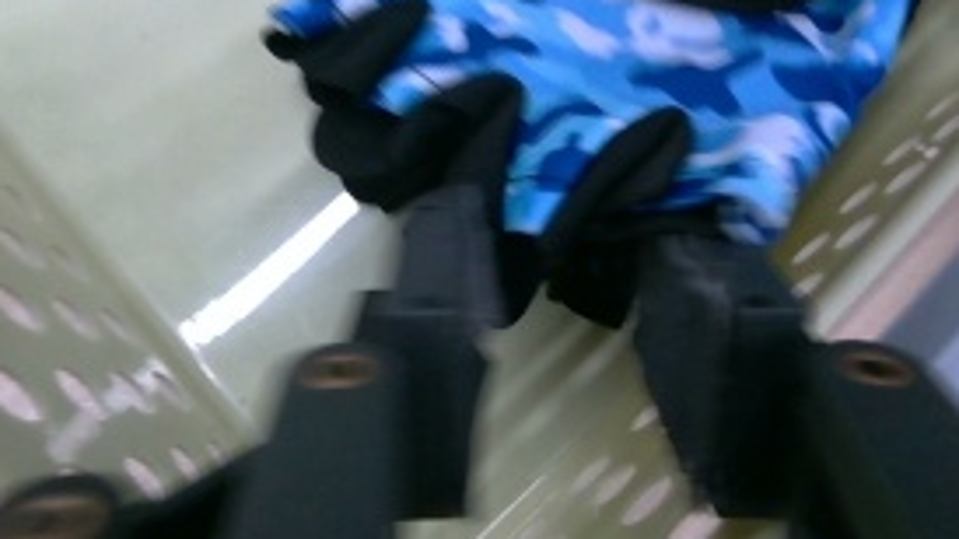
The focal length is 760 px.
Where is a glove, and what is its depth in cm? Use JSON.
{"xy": [519, 78], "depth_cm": 12.3}
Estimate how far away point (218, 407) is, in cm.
14.5
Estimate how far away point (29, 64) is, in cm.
16.4
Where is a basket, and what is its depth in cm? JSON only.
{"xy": [64, 253], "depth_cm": 13.8}
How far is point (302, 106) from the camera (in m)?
0.167
